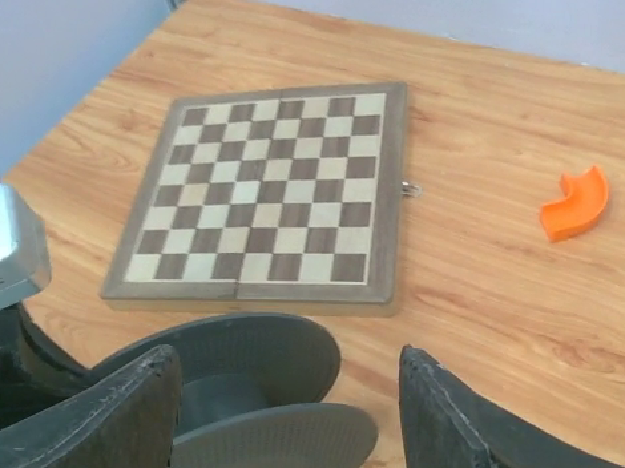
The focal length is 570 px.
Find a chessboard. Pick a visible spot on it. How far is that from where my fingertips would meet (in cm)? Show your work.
Where the fingertips would meet: at (282, 361), depth ≈ 14.9 cm
Chessboard: at (262, 225), depth ≈ 56.5 cm
Forward = object depth − fingertip depth = 56.5 − 14.9 = 41.6 cm
Right of the fingertips ≈ -3.6 cm
Down from the fingertips ≈ -8.4 cm
Straight-line distance = √(forward² + right² + down²) = √(41.6² + (-3.6)² + (-8.4)²) = 42.6 cm
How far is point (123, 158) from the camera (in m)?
0.70
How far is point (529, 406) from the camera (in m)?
0.45
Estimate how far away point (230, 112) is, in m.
0.67
